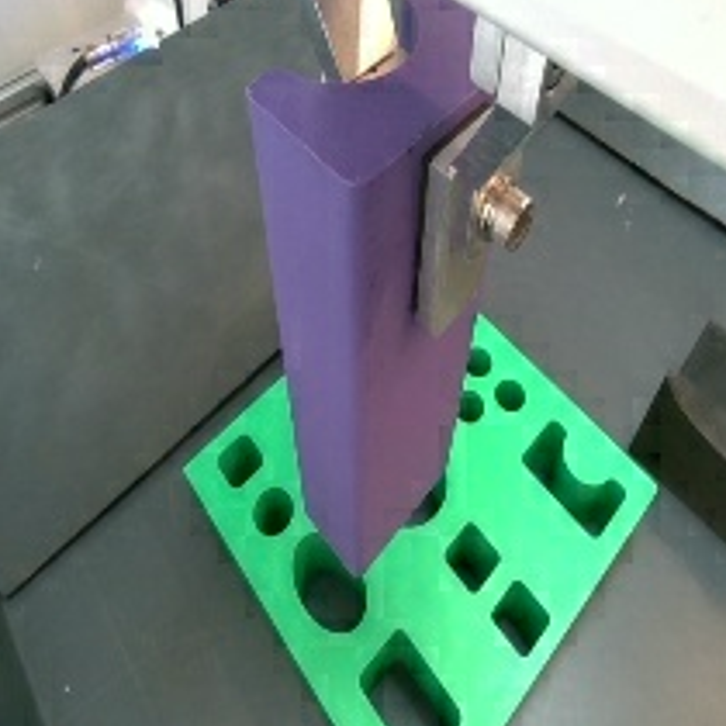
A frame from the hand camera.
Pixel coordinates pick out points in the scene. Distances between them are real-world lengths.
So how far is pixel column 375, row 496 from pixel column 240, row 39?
about 13.2 inches
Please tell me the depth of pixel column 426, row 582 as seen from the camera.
about 13.1 inches
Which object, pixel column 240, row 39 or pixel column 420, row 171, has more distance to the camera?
pixel column 240, row 39
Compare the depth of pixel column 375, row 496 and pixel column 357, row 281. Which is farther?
pixel column 375, row 496
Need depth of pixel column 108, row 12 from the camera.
about 29.0 inches
